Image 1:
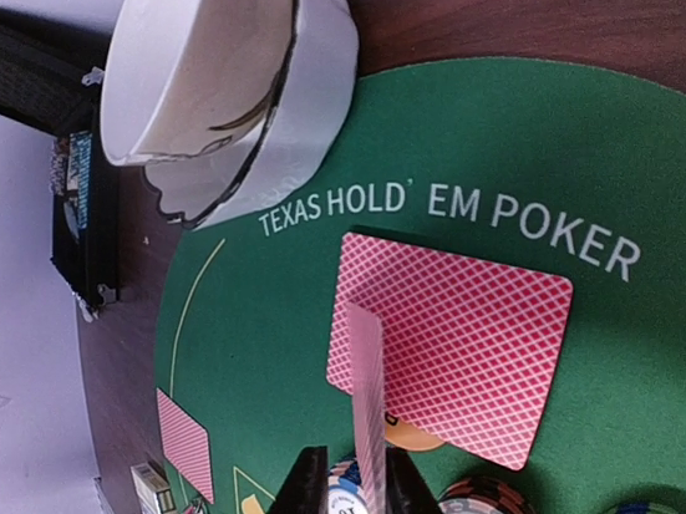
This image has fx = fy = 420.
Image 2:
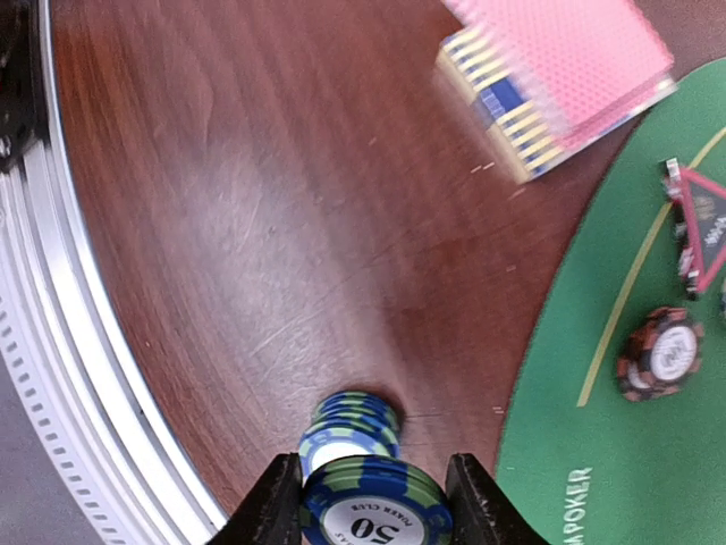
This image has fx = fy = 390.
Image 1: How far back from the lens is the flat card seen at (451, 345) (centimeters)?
Around 13.3 cm
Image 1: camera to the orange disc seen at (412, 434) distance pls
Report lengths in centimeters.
Around 14.3 cm
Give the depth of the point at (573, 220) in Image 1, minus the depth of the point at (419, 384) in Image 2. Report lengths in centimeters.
-5.6 cm
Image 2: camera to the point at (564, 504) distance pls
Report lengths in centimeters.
Around 16.1 cm
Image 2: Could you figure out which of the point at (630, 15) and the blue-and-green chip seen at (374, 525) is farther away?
The point at (630, 15)
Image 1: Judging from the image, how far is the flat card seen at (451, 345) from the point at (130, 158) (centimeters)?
Around 12.9 cm
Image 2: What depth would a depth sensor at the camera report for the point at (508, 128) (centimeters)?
Around 13.2 cm
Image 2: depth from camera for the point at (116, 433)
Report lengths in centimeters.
Around 17.7 cm
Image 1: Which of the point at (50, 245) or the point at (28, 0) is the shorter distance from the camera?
The point at (28, 0)
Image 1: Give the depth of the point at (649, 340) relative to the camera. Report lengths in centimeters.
Around 9.2 cm
